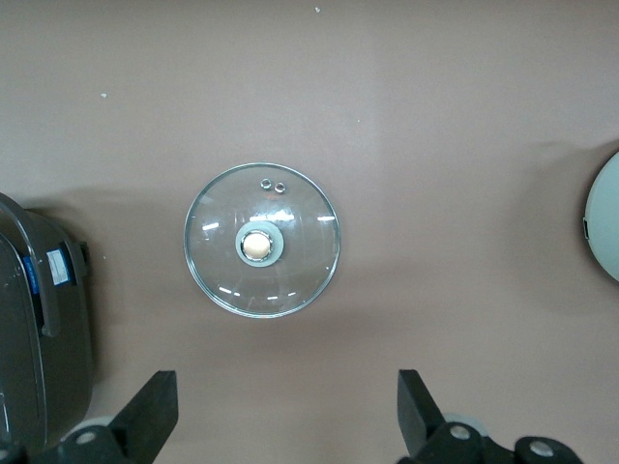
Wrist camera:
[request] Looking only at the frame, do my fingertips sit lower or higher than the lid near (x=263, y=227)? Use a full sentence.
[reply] The fingertips are lower in the frame.
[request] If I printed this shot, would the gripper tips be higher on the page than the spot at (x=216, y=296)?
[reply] No.
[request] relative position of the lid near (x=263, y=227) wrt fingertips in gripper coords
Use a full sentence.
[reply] In the tool frame, the lid near (x=263, y=227) is offset from the fingertips by 0.063 m to the left, 0.040 m up and 0.397 m forward.
